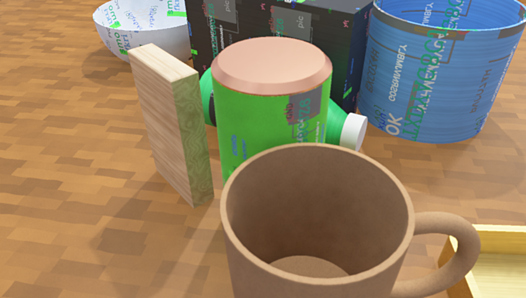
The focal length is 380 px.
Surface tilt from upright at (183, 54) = 32 deg
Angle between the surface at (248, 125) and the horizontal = 90 deg
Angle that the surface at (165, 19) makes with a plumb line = 28 deg
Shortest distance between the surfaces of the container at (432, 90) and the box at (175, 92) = 171 mm
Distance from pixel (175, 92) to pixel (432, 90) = 210 mm
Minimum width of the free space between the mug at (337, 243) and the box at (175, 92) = 70 mm
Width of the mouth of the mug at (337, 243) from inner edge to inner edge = 76 mm
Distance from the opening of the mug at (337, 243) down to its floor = 86 mm
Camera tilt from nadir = 52 deg
